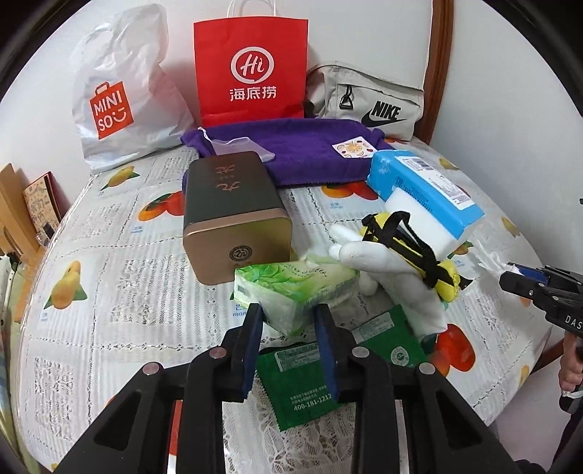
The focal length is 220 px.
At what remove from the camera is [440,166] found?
0.426 m

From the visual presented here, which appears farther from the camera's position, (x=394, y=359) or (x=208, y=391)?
(x=394, y=359)

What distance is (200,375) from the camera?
2.41 inches

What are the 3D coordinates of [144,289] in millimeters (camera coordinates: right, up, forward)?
(-133, -33, 174)

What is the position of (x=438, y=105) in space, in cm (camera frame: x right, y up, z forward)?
(53.1, 52.1, 52.3)

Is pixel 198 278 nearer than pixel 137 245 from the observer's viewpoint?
Yes

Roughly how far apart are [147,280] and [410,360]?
240 millimetres

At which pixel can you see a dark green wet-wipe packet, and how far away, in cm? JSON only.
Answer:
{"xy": [310, 379], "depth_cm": 13.3}

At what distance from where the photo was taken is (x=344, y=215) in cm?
26.0

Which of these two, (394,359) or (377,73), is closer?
(394,359)

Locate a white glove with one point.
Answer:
(394, 277)

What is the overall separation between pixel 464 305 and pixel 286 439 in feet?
0.706

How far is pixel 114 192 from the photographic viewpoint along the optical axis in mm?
279

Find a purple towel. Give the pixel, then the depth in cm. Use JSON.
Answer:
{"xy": [310, 150], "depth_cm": 37.0}

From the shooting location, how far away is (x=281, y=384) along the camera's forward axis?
0.425 ft

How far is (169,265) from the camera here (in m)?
0.196

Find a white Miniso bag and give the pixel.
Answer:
(117, 91)

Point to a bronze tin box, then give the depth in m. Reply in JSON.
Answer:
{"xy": [233, 215], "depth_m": 0.153}

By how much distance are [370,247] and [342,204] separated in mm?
171

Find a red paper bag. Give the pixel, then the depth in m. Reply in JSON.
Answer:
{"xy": [251, 66], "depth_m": 0.325}

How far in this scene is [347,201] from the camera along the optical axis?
0.909 ft

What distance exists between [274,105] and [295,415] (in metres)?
0.509

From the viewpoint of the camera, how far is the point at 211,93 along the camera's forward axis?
352 mm
